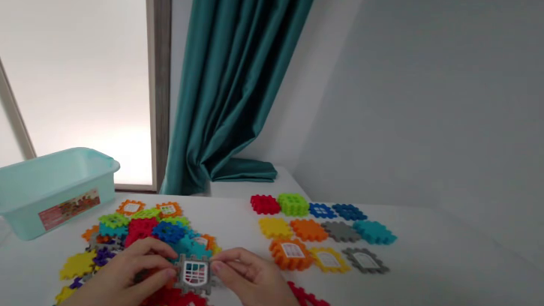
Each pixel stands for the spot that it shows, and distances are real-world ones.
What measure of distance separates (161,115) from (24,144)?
867 millimetres

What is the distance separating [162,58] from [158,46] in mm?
59

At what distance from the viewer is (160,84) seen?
879 mm

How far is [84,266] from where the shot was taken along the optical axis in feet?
1.002

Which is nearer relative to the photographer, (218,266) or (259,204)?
(218,266)

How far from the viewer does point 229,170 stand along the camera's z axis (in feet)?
3.760

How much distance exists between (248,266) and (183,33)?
96.4cm

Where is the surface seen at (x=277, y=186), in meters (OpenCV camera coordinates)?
(0.014, 0.183, 1.090)

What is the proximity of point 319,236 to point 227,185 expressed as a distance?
528mm

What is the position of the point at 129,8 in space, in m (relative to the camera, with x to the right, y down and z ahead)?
(-0.596, -0.871, 0.841)

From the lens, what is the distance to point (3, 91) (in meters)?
0.725

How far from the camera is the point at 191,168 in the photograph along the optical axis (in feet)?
3.703

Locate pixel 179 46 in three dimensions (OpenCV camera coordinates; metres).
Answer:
(-0.339, -0.556, 0.824)

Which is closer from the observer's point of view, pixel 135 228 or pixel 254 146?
pixel 135 228

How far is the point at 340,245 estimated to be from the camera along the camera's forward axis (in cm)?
53.8

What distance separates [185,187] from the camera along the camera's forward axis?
120.1cm

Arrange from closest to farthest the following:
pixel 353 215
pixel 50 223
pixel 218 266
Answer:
pixel 218 266 < pixel 50 223 < pixel 353 215

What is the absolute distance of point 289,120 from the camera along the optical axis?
4.070 ft

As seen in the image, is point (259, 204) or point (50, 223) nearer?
point (50, 223)

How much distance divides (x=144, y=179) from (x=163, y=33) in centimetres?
118.7

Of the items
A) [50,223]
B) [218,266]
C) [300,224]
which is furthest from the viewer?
[300,224]

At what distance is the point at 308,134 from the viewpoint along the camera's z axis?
127.2cm

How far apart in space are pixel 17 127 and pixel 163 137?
2.727 ft
